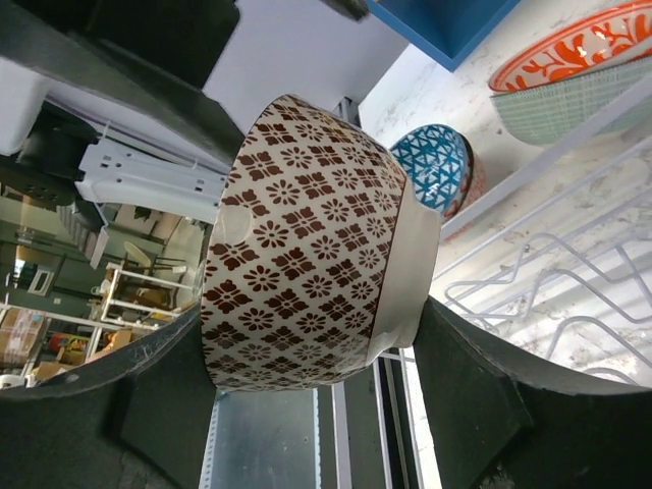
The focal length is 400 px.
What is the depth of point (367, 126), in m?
0.633
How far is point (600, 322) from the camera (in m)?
0.259
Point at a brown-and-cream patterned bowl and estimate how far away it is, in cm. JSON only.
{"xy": [324, 241], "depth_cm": 10.9}
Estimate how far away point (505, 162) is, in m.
0.375
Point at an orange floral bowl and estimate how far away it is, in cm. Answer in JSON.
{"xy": [614, 36], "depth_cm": 29.2}
